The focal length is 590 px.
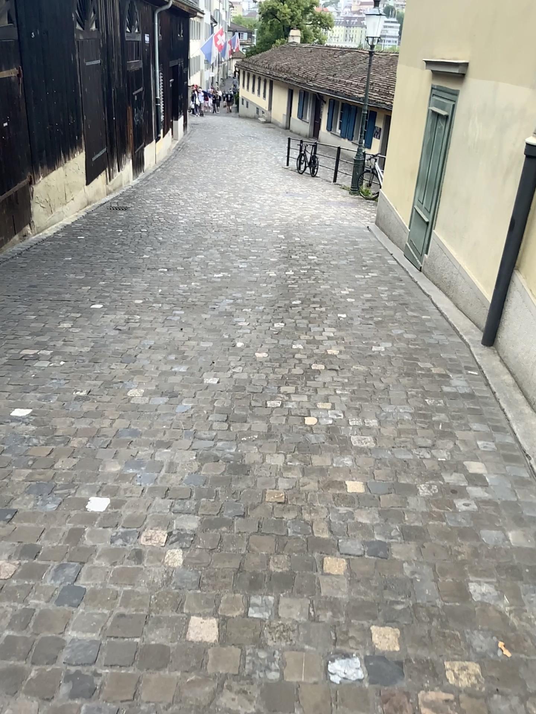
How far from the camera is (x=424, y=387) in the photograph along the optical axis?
360cm

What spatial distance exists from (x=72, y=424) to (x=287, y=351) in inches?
63.8

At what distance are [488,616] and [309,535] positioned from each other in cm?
66

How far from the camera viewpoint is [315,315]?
4961mm

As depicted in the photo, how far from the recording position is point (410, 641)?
5.74 ft

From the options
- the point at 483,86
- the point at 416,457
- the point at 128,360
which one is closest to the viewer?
the point at 416,457

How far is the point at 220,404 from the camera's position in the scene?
130 inches

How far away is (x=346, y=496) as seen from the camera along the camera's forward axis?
2.47m

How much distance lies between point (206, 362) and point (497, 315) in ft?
6.86

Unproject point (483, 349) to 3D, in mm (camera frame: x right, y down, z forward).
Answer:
(1538, -4, 4230)

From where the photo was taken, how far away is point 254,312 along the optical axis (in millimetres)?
4977

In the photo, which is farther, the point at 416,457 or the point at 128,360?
the point at 128,360

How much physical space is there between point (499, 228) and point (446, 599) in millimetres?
3244

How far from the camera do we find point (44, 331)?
14.5 feet

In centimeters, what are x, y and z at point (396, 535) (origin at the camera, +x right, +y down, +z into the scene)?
(49, 70, 223)

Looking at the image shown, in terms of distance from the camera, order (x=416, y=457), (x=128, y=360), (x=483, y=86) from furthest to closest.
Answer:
1. (x=483, y=86)
2. (x=128, y=360)
3. (x=416, y=457)

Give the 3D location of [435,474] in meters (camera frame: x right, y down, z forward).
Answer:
(0.75, 0.56, 2.65)

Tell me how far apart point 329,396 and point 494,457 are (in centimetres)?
99

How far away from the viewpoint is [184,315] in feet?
15.9

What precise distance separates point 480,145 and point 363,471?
11.1 feet

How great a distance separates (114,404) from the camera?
324 centimetres

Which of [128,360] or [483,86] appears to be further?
[483,86]
